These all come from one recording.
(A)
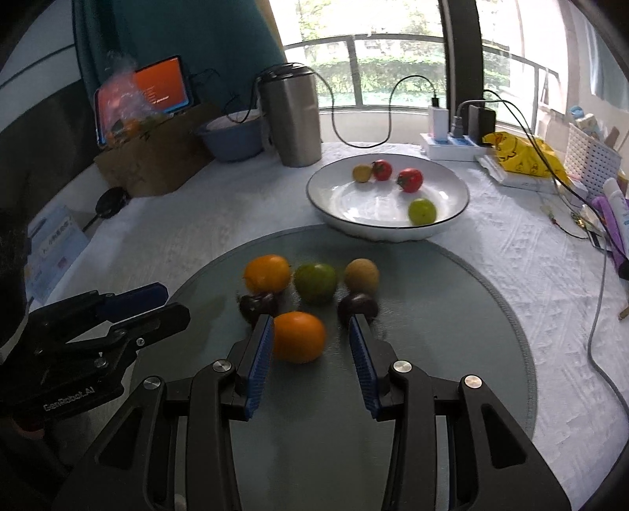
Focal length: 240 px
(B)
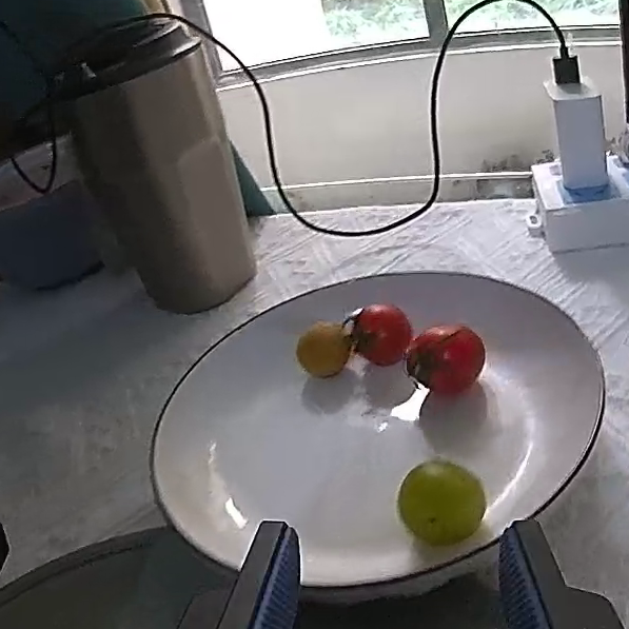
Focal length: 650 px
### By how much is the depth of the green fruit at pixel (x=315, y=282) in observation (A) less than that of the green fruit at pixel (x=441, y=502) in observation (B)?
3.4 cm.

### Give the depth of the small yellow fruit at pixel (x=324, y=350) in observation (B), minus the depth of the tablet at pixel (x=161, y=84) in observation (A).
-8.1 cm.

